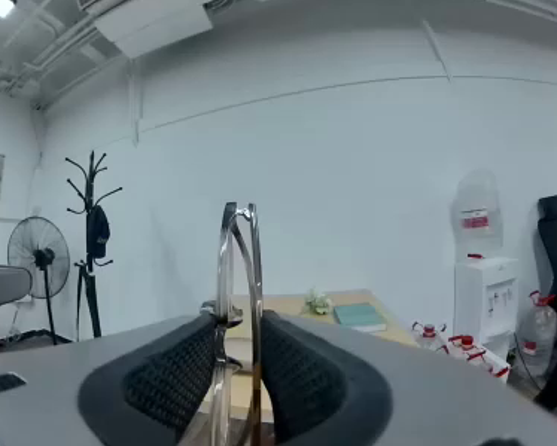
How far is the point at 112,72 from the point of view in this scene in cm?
202.1

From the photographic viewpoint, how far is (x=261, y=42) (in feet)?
5.876

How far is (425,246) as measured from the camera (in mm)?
1559

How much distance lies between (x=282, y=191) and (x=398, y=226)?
0.883 metres

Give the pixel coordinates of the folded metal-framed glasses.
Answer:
(240, 263)

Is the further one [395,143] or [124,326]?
[124,326]

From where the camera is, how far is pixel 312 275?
1641 mm

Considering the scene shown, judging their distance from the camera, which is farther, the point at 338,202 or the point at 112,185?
the point at 112,185

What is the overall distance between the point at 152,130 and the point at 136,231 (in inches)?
40.23

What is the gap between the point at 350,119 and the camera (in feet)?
5.438

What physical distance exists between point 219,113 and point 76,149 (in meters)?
2.010

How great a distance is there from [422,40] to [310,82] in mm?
1219

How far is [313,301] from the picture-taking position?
1.177 metres

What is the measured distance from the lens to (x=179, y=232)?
177.7 centimetres

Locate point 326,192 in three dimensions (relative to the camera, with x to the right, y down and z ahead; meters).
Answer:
(0.357, -0.219, 1.654)

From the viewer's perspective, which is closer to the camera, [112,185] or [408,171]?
[408,171]

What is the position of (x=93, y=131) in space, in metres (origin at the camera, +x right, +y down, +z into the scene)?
(-2.201, -1.086, 2.001)

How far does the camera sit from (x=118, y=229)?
186.4 centimetres
